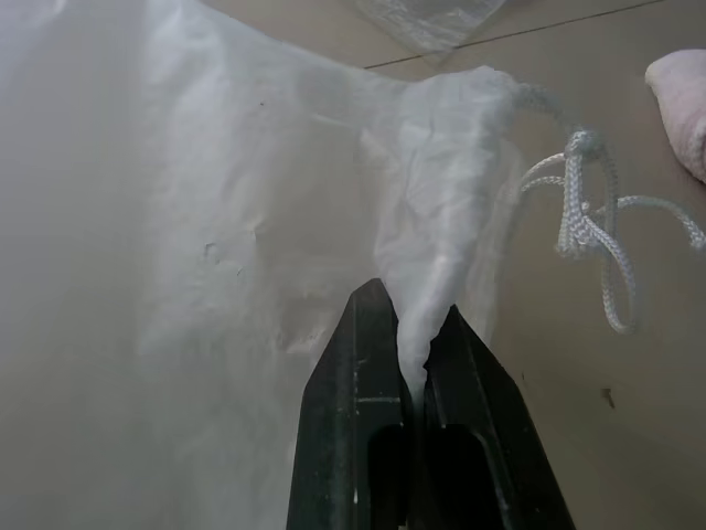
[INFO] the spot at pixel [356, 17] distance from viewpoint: 263 mm.
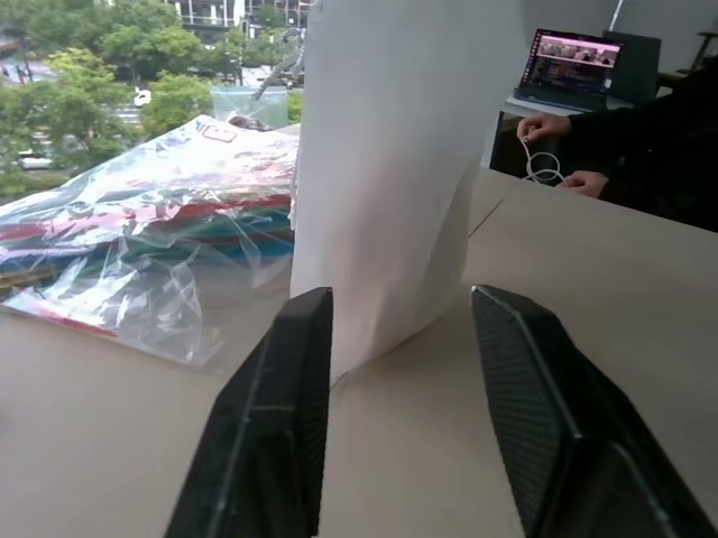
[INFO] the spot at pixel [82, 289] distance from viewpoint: 290 mm.
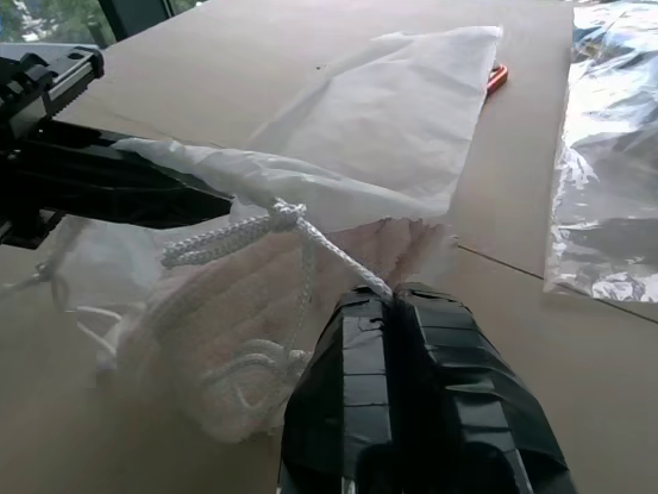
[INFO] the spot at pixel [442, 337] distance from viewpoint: 67 mm.
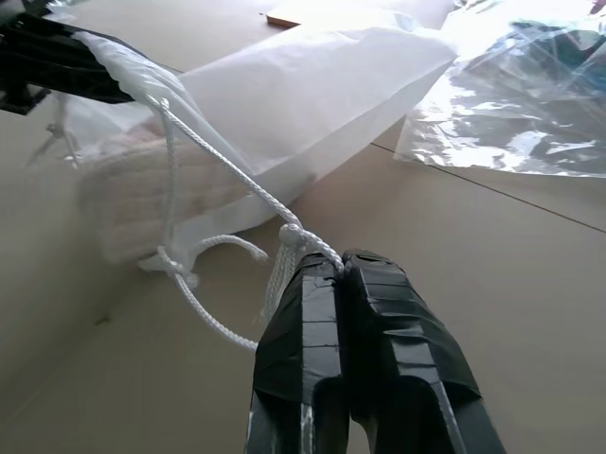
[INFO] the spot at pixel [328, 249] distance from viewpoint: 92 mm.
